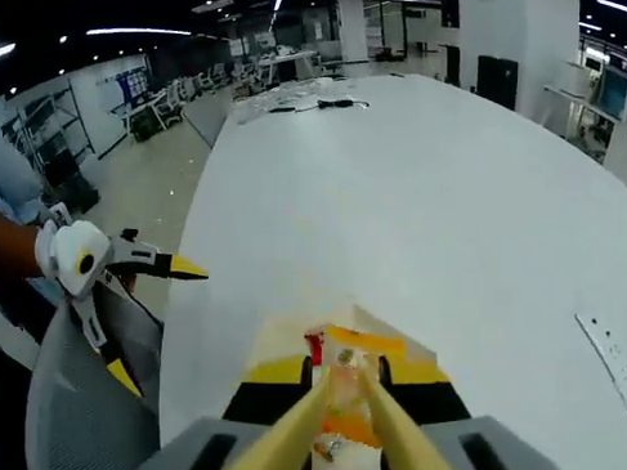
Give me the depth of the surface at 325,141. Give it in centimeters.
74.4
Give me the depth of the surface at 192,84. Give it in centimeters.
552.2
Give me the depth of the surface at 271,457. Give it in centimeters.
4.5
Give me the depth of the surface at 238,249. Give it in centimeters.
46.3
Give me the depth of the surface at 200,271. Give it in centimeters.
30.7
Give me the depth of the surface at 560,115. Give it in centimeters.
174.5
